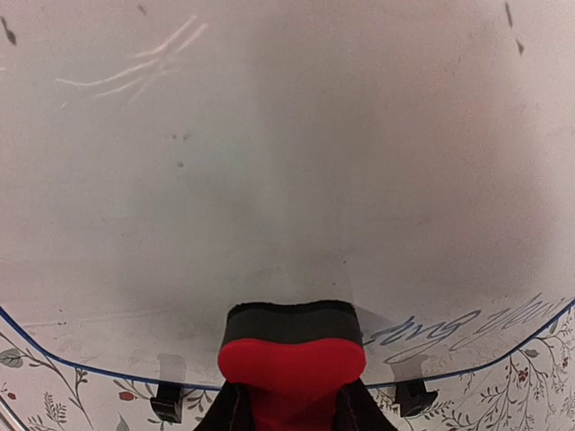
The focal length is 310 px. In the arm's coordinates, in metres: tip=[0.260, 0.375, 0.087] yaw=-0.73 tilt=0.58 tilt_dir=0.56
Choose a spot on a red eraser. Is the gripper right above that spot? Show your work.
Red eraser: pixel (292, 354)
Going straight down, the gripper lands at: (293, 370)
Error right in the image ~ -0.005 m
Error up in the image ~ 0.016 m
Image right, in the arm's axes = (cos(yaw), sin(yaw)) = (cos(-0.73), sin(-0.73)) = (0.745, -0.667)
Image up, in the arm's axes = (-sin(yaw), cos(yaw)) = (0.667, 0.745)
Move = error right * image right + error up * image up = -0.005 * (0.745, -0.667) + 0.016 * (0.667, 0.745) = (0.007, 0.015) m
New position = tip + move = (0.260, 0.375) + (0.007, 0.015) = (0.267, 0.390) m
Length of the move = sqrt(0.007**2 + 0.015**2) = 0.017 m
Lined up (within 0.02 m)? 0.017 < 0.02, so yes
